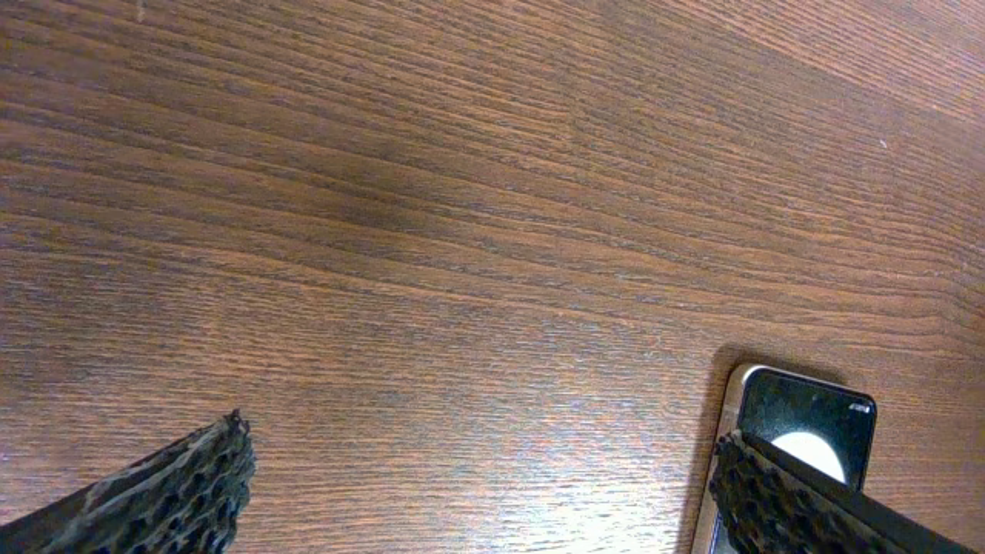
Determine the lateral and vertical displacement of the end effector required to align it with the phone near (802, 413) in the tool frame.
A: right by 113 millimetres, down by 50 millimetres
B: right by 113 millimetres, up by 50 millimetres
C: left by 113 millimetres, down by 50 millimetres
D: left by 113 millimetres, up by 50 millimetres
A
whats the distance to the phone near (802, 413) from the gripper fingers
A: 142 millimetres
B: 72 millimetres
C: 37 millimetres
A
